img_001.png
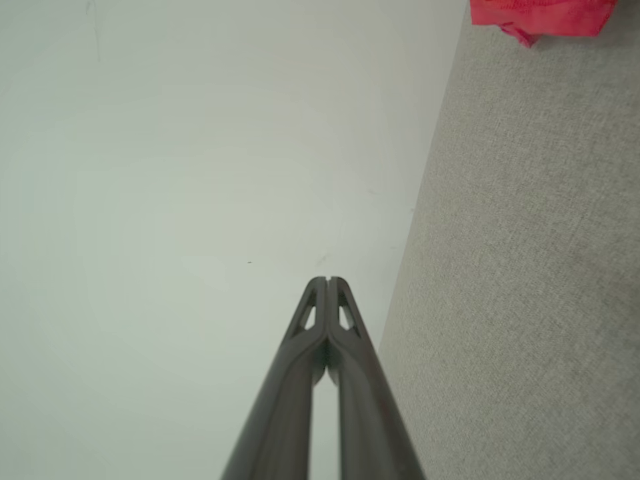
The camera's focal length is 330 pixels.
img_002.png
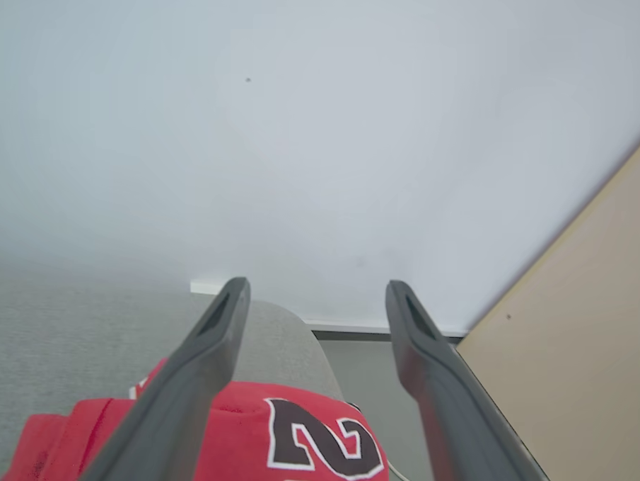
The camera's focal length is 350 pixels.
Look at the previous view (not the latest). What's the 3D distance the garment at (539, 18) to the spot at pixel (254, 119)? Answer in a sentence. The distance is about 535 millimeters.
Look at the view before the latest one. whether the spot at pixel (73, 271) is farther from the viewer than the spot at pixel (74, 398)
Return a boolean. false
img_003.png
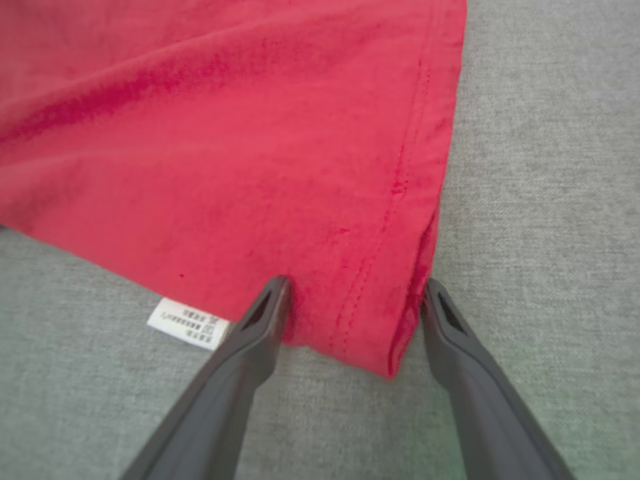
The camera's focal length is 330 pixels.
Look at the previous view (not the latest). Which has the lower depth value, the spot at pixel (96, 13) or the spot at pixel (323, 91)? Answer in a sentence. The closer one is the spot at pixel (96, 13).
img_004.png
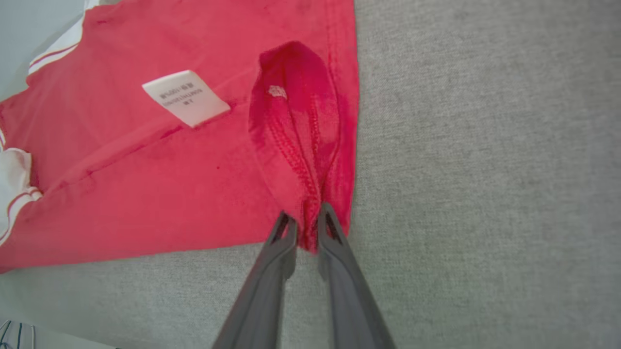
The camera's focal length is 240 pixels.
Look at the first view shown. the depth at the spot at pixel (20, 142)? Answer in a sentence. The depth is 609 millimeters.
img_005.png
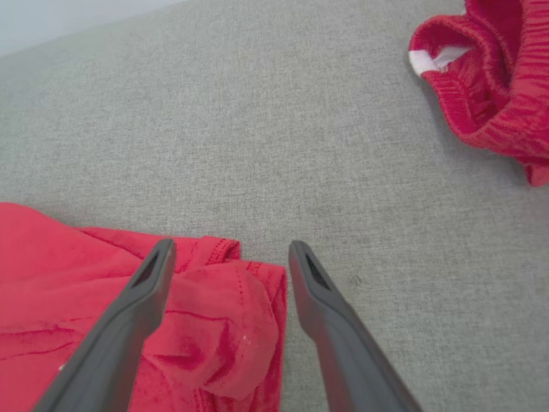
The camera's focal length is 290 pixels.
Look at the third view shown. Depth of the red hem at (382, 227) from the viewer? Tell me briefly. Around 110 millimeters.
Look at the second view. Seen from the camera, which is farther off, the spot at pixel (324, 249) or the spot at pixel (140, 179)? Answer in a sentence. The farther one is the spot at pixel (324, 249).
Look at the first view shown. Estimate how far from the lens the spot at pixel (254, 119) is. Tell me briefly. Roughly 625 millimeters from the viewpoint.
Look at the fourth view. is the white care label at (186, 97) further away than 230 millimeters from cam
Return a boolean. false
